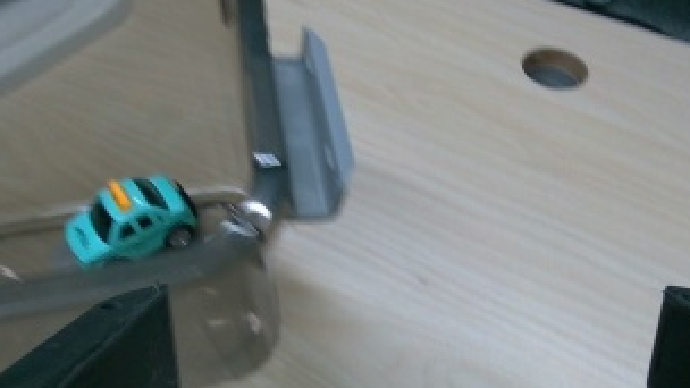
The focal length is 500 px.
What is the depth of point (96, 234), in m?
0.252
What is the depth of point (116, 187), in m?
0.257
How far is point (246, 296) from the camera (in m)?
0.180
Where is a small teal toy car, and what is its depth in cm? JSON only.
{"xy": [132, 221], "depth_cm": 25.2}
